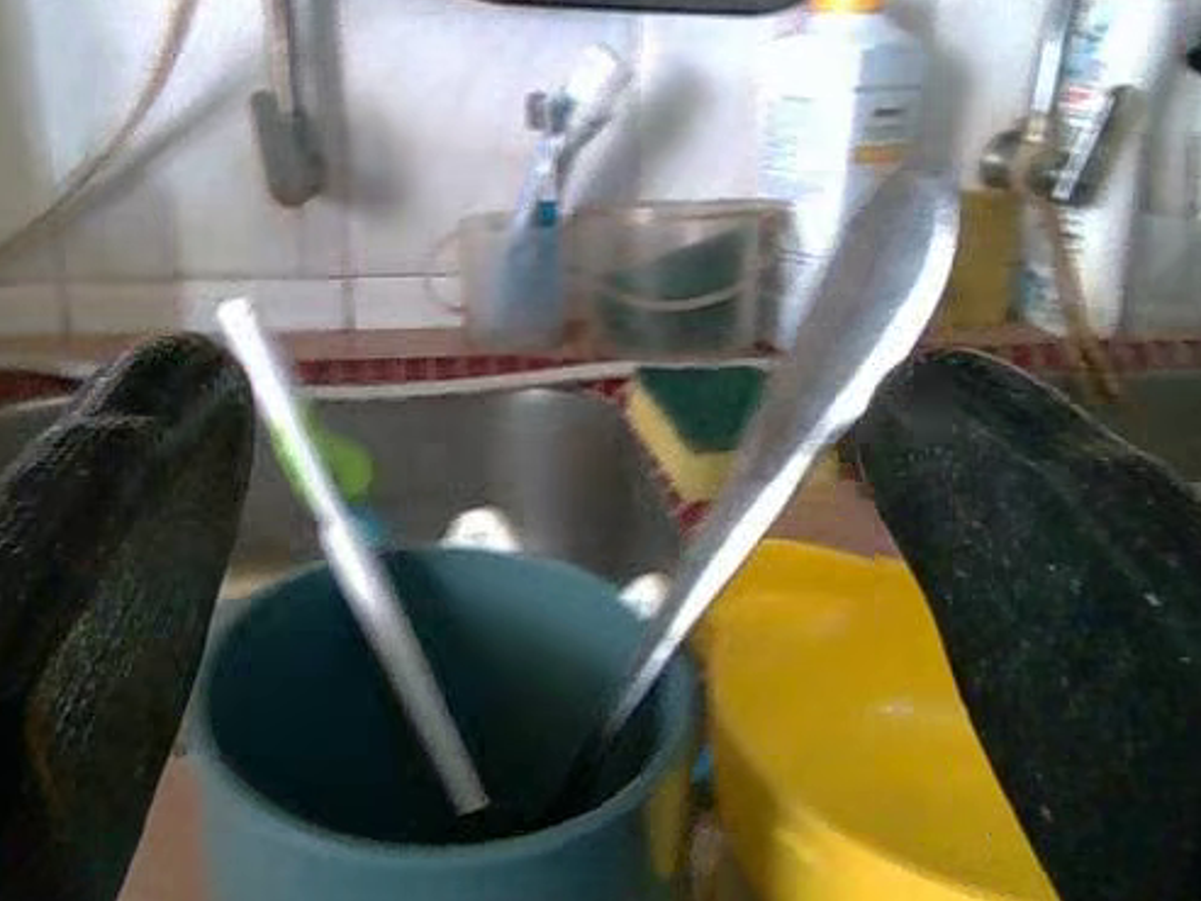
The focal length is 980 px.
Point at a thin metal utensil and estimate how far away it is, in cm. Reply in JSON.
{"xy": [364, 580], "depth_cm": 18.9}
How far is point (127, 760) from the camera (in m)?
0.072
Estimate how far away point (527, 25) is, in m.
0.608
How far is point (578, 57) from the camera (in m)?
0.615
